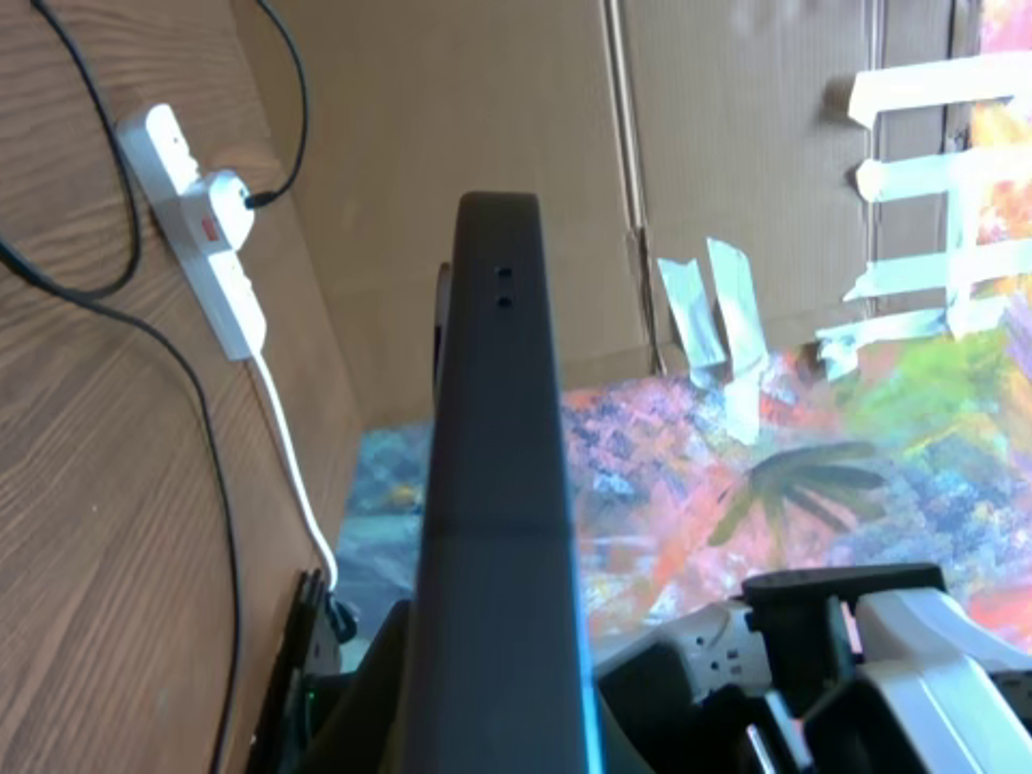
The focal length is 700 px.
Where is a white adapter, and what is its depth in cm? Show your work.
Pixel: (207, 218)
Edge pixels: (154, 109), (266, 332)
Size in pixels = sqrt((266 - 154)**2 + (332 - 109)**2) = 250 px
Real size ~ 19.7 cm
Distance = focal length * real size / size in pixels = 700 * 19.7 / 250 = 55.2 cm
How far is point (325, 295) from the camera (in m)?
0.959
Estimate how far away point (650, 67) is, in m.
0.843
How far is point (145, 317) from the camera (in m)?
0.468
